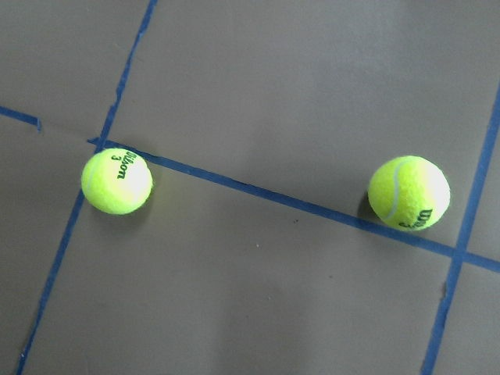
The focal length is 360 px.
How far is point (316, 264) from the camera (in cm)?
37.3
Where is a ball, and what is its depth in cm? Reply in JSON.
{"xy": [408, 189], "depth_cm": 30.4}
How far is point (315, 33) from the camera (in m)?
0.40
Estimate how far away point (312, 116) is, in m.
0.39
